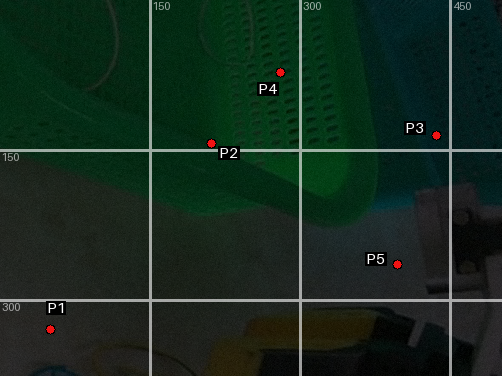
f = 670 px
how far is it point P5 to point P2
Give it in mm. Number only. 238
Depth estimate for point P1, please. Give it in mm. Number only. 293
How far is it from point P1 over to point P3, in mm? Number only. 552
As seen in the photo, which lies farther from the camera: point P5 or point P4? point P5
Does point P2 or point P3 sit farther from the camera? point P3
